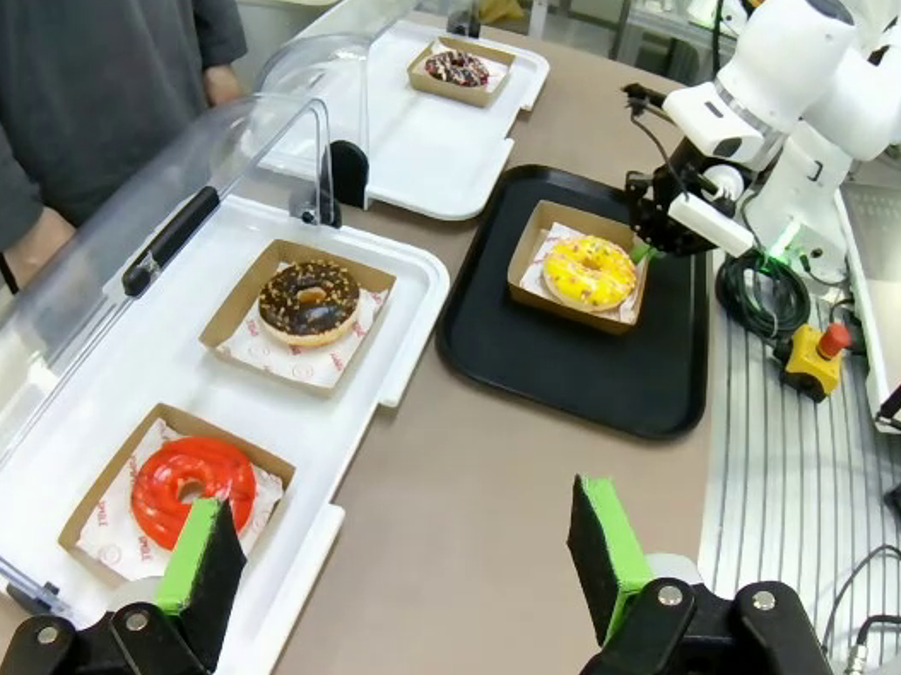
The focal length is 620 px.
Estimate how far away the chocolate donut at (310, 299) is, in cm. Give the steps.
Real size ≈ 9.0 cm
Edge pixels: (260, 293), (355, 311)
Size in pixels = √((355 − 260)² + (311 − 293)²) = 97 px
Depth = focal length × real size ÷ size in pixels = 620 × 9.0 ÷ 97 = 57.5 cm
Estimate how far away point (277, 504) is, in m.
0.446
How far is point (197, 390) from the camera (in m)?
0.518
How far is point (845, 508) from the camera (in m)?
0.581
